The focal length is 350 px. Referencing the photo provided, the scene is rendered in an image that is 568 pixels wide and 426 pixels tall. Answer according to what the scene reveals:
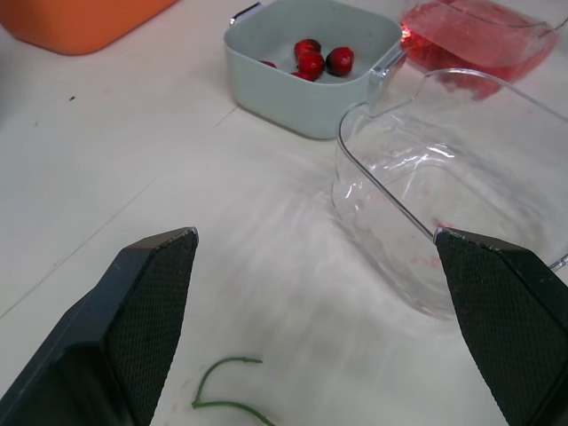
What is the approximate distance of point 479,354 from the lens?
81 mm

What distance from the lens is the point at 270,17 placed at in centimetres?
36.5

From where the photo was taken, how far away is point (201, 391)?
0.638 ft

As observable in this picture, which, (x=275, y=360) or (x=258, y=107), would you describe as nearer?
(x=275, y=360)

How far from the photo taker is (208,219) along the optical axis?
26.9 centimetres

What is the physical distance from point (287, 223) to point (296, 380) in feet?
0.367

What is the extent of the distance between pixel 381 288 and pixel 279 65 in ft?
0.916

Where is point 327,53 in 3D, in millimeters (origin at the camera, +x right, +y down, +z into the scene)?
(48, -185, 406)

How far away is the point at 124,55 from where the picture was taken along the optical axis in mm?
421

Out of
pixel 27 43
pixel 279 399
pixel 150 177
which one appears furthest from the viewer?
pixel 27 43

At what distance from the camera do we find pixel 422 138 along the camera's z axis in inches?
12.56

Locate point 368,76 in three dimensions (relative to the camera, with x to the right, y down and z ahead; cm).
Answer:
(6.9, -11.4, 29.3)

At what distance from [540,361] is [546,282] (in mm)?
14

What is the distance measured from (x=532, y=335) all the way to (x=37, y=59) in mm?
537

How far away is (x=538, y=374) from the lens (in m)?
0.062

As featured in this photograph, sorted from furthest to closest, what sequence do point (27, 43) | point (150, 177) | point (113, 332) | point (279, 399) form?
1. point (27, 43)
2. point (150, 177)
3. point (279, 399)
4. point (113, 332)

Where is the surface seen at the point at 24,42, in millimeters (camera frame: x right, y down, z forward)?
(-336, -217, 441)

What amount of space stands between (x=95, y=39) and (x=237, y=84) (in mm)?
215

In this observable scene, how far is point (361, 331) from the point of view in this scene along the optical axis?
21.8 centimetres

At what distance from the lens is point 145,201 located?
27.9cm

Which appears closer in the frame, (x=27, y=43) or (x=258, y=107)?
(x=258, y=107)

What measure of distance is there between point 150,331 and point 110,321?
1.3 cm

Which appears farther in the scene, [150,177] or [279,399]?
[150,177]
